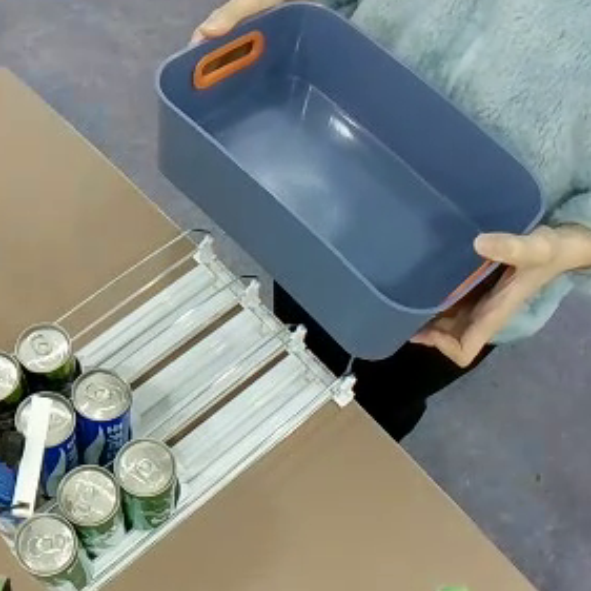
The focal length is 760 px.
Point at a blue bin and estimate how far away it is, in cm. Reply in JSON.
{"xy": [314, 146], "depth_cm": 67.8}
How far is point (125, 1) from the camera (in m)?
2.28
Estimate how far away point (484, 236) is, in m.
0.50
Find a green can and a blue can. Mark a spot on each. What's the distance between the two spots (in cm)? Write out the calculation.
Green can: at (146, 465), depth: about 62.1 cm
Blue can: at (104, 398), depth: about 64.2 cm
Offset in the image plane: about 6.7 cm
Depth offset = 64.2 - 62.1 = 2.1 cm
Total distance = sqrt(offset in the image plane^2 + depth offset^2) = sqrt(6.7^2 + 2.1^2) = 7.0 cm
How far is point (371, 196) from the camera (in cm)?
65.5
